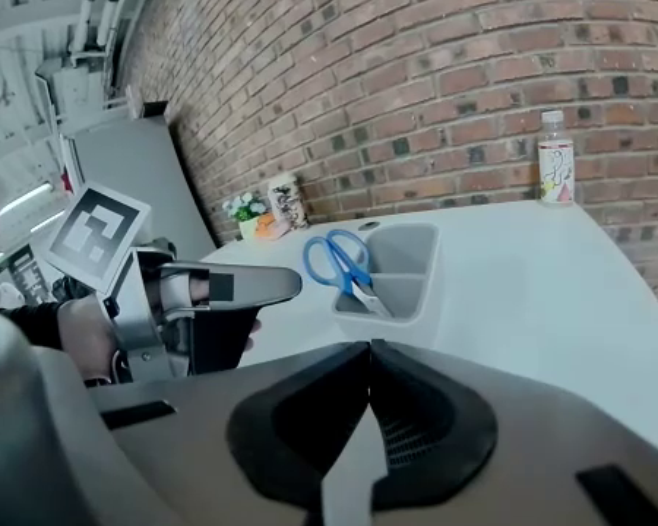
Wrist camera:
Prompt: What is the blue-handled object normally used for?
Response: Cutting things like paper

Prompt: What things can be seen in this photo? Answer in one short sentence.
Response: There are scissors, a grey divided tray, a clear bottle with a label, a small potted plant, a white table, a brick wall, and two grippers, one held by a person.

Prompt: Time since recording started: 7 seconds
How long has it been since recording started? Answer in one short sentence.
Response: It has been 7 seconds since recording started.

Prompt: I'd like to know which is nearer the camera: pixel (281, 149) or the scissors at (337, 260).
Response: The scissors at (337, 260).

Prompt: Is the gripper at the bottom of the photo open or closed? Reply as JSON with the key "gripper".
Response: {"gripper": "closed"}

